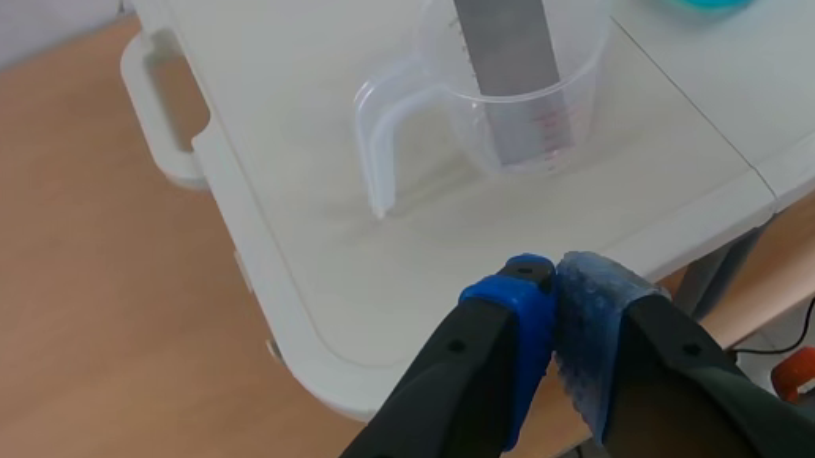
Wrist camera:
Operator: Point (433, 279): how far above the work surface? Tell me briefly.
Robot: Measured up from the work surface, point (433, 279) is at 0.0 cm.
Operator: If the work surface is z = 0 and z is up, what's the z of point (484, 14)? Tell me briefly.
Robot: Point (484, 14) is 6.8 cm above the work surface.
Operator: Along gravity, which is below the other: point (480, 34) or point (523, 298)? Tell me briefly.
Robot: Of point (480, 34) and point (523, 298), point (480, 34) is lower.
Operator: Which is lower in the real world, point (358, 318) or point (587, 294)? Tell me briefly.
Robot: The one that's lower is point (358, 318).
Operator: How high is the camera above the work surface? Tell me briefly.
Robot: The lens's height over the work surface is 30.2 cm.
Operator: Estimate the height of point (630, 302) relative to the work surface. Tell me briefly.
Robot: Measured up from the work surface, point (630, 302) is at 20.2 cm.
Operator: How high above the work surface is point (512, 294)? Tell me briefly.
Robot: Measured up from the work surface, point (512, 294) is at 20.0 cm.
